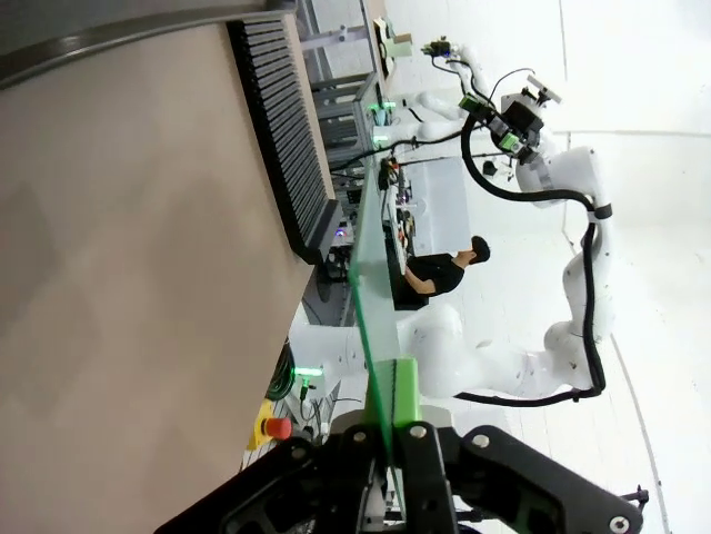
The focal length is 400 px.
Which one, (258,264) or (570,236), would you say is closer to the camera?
(258,264)

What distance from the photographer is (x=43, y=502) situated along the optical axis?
6.78 inches

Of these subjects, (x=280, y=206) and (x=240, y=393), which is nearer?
(x=240, y=393)

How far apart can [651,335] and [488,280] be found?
1.899 meters

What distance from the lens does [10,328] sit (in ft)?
0.580

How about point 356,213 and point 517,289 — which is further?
point 517,289

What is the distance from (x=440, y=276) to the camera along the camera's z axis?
2716mm

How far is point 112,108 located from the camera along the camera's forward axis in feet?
0.874

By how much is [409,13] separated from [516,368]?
3.665 metres

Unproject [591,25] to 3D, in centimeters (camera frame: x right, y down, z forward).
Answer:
(235.5, -247.6, 299.1)

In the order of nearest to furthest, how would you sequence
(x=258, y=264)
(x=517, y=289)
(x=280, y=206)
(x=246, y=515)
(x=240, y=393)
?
1. (x=246, y=515)
2. (x=240, y=393)
3. (x=258, y=264)
4. (x=280, y=206)
5. (x=517, y=289)

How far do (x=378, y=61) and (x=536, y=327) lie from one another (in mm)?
2873

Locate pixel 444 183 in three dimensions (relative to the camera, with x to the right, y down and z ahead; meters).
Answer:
(0.577, -0.584, 2.537)

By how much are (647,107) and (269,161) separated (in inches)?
183.06

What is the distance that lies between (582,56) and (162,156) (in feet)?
14.253

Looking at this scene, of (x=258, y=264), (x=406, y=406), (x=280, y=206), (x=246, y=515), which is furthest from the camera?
(x=280, y=206)

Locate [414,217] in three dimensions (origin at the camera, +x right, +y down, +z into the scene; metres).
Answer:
(0.389, -0.366, 2.630)

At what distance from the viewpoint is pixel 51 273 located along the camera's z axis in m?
0.213

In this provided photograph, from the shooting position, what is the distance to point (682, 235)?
13.344ft

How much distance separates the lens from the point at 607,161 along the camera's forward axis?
3.850 m

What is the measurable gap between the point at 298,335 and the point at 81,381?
66.3 centimetres

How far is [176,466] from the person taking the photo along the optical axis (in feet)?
1.045

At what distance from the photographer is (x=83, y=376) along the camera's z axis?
23.4 cm
